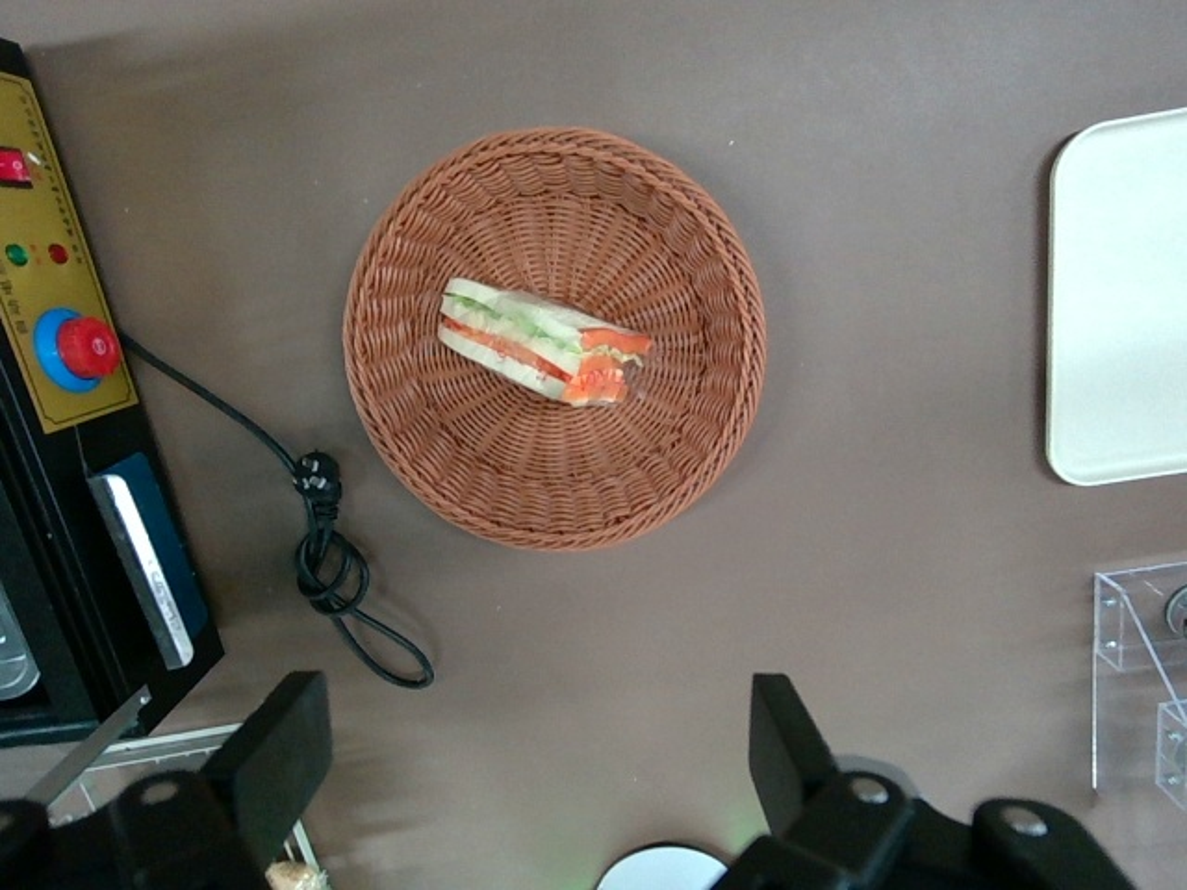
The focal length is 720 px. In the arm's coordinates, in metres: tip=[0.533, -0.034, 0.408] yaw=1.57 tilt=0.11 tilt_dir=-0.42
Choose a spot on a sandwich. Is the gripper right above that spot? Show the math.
Sandwich: at (544, 343)
Spot straight below the gripper: (602, 384)
Error right in the picture ≈ -0.032 m
Error up in the picture ≈ 0.043 m
Picture right, in the arm's axes = (cos(yaw), sin(yaw)) = (cos(1.57), sin(1.57)) = (0.001, 1.000)
Picture up, in the arm's axes = (-sin(yaw), cos(yaw)) = (-1.000, 0.001)
Move = error right · picture right + error up · picture up = -0.032 · (0.001, 1.000) + 0.043 · (-1.000, 0.001) = (-0.043, -0.032) m
Goal = tip + move = (0.533, -0.034) + (-0.043, -0.032) = (0.490, -0.066) m
Distance to move = √((-0.043)² + (-0.032)²) = 0.054 m
Lined up (within 0.02 m)? 0.054 ≥ 0.02, so no
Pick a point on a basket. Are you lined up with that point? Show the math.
Basket: at (418, 445)
Spot straight below the gripper: (602, 384)
Error right in the picture ≈ -0.137 m
Error up in the picture ≈ -0.040 m
Picture right, in the arm's axes = (cos(yaw), sin(yaw)) = (cos(1.57), sin(1.57)) = (0.001, 1.000)
Picture up, in the arm's axes = (-sin(yaw), cos(yaw)) = (-1.000, 0.001)
Move = error right · picture right + error up · picture up = -0.137 · (0.001, 1.000) + (-0.040) · (-1.000, 0.001) = (0.040, -0.137) m
Goal = tip + move = (0.533, -0.034) + (0.040, -0.137) = (0.573, -0.171) m
Distance to move = √(0.040² + (-0.137)²) = 0.143 m
Lined up (within 0.02 m)? 0.143 ≥ 0.02, so no
